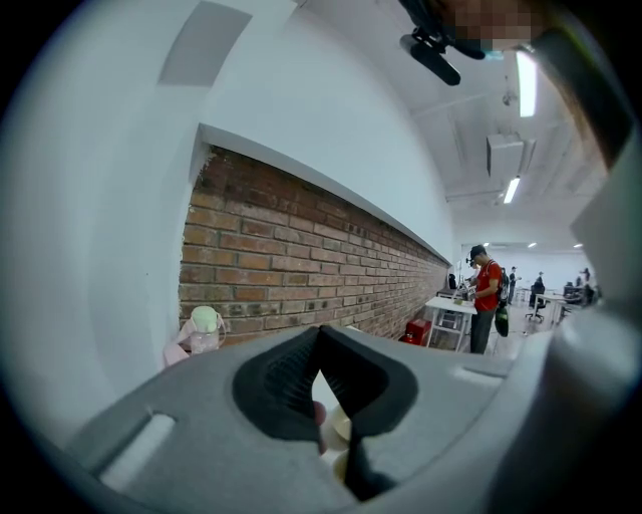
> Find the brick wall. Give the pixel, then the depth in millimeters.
column 302, row 261, 633mm
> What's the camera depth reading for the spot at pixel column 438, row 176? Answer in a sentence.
It's roughly 2200mm from the lens.
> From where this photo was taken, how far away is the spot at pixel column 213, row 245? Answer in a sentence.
Its depth is about 419mm.
